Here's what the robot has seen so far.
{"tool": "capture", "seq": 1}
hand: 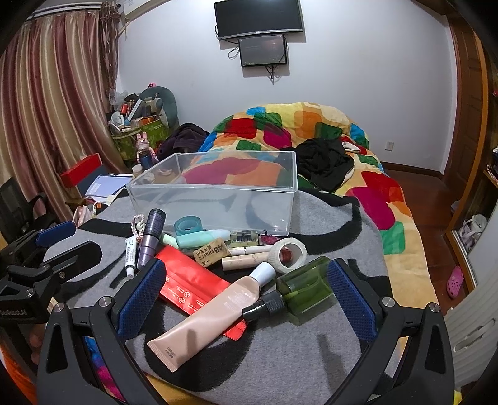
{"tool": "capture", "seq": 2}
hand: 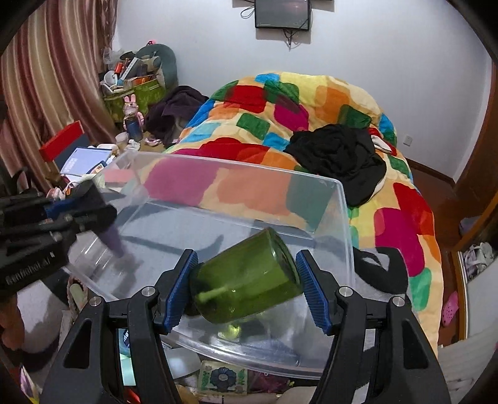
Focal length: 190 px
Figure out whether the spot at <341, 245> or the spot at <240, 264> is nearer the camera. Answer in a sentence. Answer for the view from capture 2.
The spot at <240, 264> is closer.

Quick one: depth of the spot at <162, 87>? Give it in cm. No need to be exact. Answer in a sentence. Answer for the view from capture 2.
Its depth is about 136 cm.

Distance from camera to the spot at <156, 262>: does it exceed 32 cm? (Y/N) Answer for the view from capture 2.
N.

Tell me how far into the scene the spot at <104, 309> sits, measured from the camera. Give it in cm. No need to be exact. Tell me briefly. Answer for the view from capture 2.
Looks like 6 cm.

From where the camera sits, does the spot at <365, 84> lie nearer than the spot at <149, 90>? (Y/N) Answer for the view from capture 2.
Y.

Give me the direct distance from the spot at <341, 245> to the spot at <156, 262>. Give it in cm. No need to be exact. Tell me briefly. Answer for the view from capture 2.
About 18 cm.

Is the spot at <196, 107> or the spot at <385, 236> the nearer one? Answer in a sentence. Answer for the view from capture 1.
The spot at <385, 236> is nearer.

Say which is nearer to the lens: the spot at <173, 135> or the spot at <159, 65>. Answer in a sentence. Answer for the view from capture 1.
The spot at <173, 135> is nearer.

